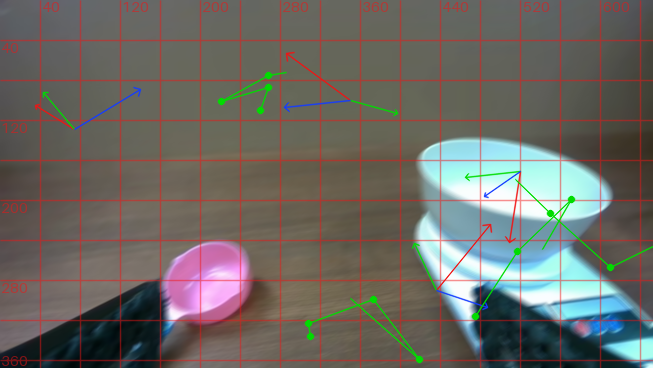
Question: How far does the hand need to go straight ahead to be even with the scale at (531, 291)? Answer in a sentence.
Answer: Only counting the approach direction, the scale at (531, 291) is forward of the fingertip plane by 15.0 centimetres.

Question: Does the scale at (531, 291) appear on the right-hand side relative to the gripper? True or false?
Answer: True.

